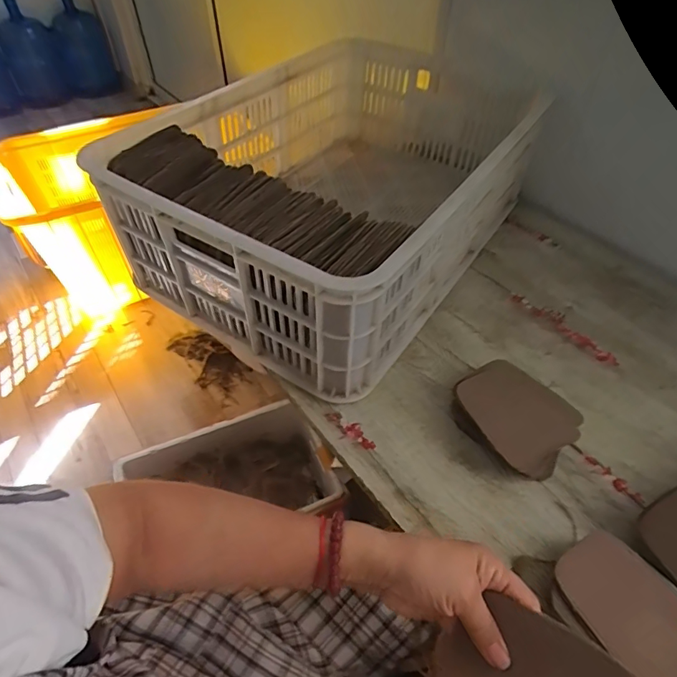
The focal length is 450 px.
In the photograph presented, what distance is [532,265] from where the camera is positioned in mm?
754

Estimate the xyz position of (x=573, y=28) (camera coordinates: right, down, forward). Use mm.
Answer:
(376, -495, 722)

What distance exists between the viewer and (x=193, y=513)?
0.330 m

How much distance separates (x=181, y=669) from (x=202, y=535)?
108 mm

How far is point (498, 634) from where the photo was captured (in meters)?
0.324

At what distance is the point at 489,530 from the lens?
45.1 centimetres

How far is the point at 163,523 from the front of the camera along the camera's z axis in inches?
12.64

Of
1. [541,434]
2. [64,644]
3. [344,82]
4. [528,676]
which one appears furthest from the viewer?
[344,82]

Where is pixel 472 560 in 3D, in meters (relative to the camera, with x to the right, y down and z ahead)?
(0.100, 0.165, 0.337)

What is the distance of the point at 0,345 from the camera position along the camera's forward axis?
1.499 m

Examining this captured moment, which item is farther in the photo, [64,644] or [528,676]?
[528,676]

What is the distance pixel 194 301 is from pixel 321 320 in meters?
0.251

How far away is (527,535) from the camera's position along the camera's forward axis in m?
0.451

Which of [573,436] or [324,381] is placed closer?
[573,436]

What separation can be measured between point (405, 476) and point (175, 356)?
111.7cm

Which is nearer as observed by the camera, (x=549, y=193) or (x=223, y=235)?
(x=223, y=235)

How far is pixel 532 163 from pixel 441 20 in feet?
1.118

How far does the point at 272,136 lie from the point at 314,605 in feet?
2.552

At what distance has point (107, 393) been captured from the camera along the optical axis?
133.5 cm

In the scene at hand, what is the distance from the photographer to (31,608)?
0.187m

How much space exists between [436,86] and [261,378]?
33.58 inches

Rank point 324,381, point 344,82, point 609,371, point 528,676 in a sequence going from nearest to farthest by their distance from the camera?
1. point 528,676
2. point 324,381
3. point 609,371
4. point 344,82

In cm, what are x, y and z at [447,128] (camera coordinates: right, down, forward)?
(21.7, -41.9, 90.5)
